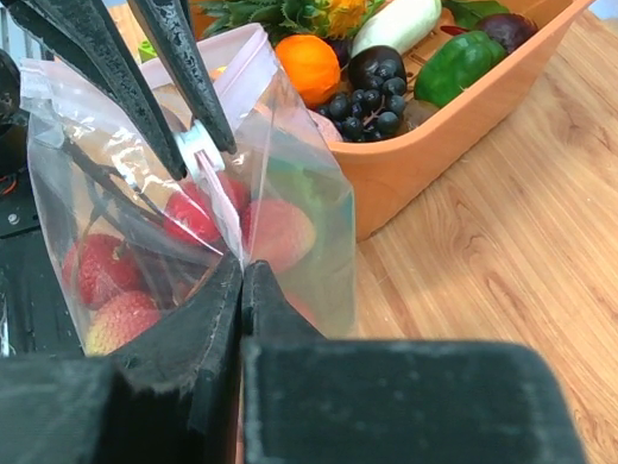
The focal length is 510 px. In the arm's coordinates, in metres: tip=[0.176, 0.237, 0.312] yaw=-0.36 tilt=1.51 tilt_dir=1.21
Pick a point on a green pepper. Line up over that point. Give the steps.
Green pepper: pixel (472, 52)
Going straight down, the gripper lands at: (245, 267)
Gap right in the picture: about 0.201 m
Gap up in the picture: about 0.333 m
Picture right, in the arm's axes = (cos(yaw), sin(yaw)) = (cos(-0.36), sin(-0.36)) = (0.936, -0.352)
Picture up, in the arm's axes = (-sin(yaw), cos(yaw)) = (0.352, 0.936)
Move = gap right * picture right + gap up * picture up = 0.201 * (0.936, -0.352) + 0.333 * (0.352, 0.936) = (0.305, 0.241) m
Target = tip + move = (0.176, 0.237) + (0.305, 0.241) = (0.481, 0.478) m
Distance to move = sqrt(0.305^2 + 0.241^2) = 0.389 m
Lined up already (within 0.02 m)? 0.389 >= 0.02, so no
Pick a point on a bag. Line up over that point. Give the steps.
Bag: pixel (143, 229)
Going straight down, the gripper lands at: (245, 267)
Gap right in the picture: about -0.032 m
Gap up in the picture: about 0.014 m
Picture right, in the arm's axes = (cos(yaw), sin(yaw)) = (cos(-0.36), sin(-0.36)) = (0.936, -0.352)
Picture up, in the arm's axes = (-sin(yaw), cos(yaw)) = (0.352, 0.936)
Move = gap right * picture right + gap up * picture up = -0.032 * (0.936, -0.352) + 0.014 * (0.352, 0.936) = (-0.025, 0.024) m
Target = tip + move = (0.176, 0.237) + (-0.025, 0.024) = (0.151, 0.261) m
Distance to move = sqrt((-0.025)^2 + 0.024^2) = 0.035 m
Lined up already (within 0.02 m)? 0.035 >= 0.02, so no
